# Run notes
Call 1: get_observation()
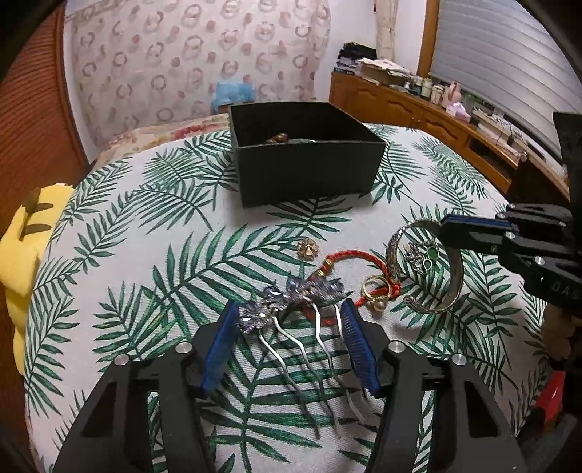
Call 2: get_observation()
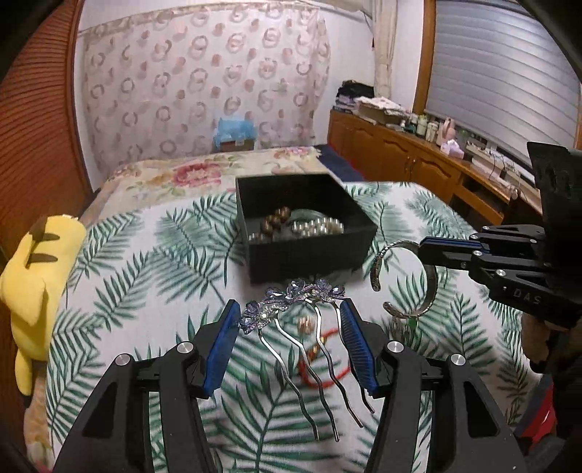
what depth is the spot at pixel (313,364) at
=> About 16.2 cm
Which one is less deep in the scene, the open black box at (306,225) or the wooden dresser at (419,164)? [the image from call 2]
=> The open black box
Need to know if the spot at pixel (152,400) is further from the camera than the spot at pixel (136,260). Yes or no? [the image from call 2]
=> No
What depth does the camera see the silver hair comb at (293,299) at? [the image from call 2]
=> About 12.4 cm
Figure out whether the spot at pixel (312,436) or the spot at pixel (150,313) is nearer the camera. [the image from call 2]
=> The spot at pixel (312,436)
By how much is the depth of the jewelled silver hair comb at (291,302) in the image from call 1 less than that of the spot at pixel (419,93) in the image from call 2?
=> 124.9 cm
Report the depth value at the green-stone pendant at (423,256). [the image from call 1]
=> About 16.1 cm
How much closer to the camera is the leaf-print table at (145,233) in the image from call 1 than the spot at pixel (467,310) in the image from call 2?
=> 4.0 cm
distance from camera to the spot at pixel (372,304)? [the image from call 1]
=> About 13.5 cm
